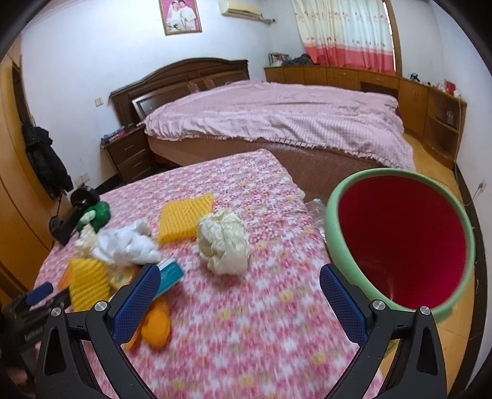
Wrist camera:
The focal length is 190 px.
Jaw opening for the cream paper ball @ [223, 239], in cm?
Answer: 5.3 cm
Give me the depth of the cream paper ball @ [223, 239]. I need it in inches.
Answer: 7.0 in
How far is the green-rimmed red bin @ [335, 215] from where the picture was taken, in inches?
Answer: 7.7 in
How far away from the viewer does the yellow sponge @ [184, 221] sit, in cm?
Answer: 24.3 cm
